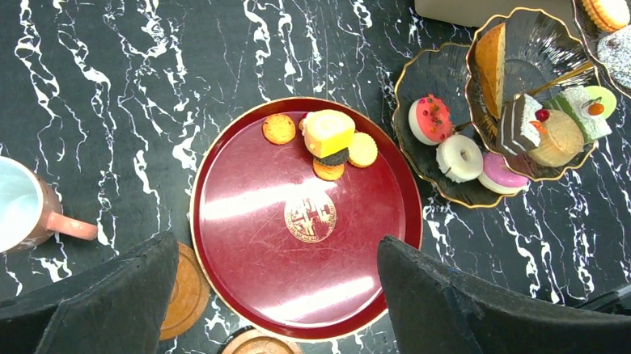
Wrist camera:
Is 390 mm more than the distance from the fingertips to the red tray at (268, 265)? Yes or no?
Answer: Yes
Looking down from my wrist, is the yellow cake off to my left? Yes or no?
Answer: No
